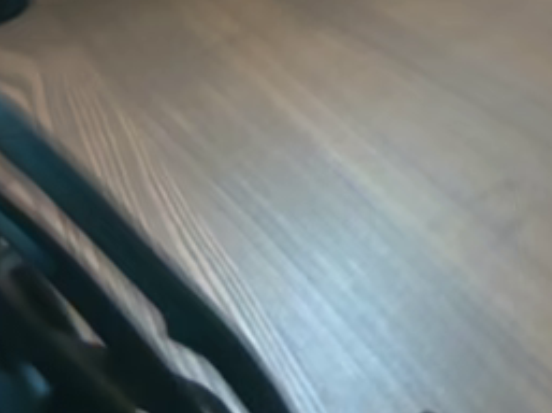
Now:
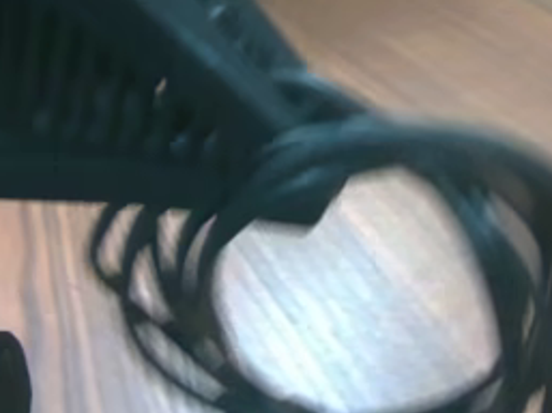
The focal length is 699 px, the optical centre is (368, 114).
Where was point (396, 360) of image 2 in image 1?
[418, 308]
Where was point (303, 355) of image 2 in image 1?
[329, 313]
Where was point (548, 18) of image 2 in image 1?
out of view
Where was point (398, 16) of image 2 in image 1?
out of view
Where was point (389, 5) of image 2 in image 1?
out of view
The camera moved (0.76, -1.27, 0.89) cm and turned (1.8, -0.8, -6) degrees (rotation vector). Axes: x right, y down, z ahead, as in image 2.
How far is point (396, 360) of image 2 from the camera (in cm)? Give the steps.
In image 1: (418, 308)
Lens distortion: small
Without the rotation = (418, 308) rotated by (-1.8, 0.8, 6) degrees = (406, 337)
Parallax in y = 337 - 360 = -23 px
Pixels from centre = 337 - 114 = 223 px
Depth = (focal length · move down - pixels from centre · move ahead) / parallax = (699 · (-1.27) - 223 · 0.89) / (-23) = (-887.73 - 198.47) / (-23) = -1086.2 / (-23) = 47.2 cm
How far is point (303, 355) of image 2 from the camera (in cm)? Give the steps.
In image 1: (329, 313)
Lens distortion: small
Without the rotation = (329, 313) rotated by (-1.8, 0.8, 6) degrees = (317, 332)
Parallax in y = 332 - 355 = -23 px
Pixels from centre = 332 - 114 = 218 px
Depth = (focal length · move down - pixels from centre · move ahead) / parallax = (699 · (-1.27) - 218 · 0.89) / (-23) = (-887.73 - 194.02) / (-23) = -1081.75 / (-23) = 47.0 cm
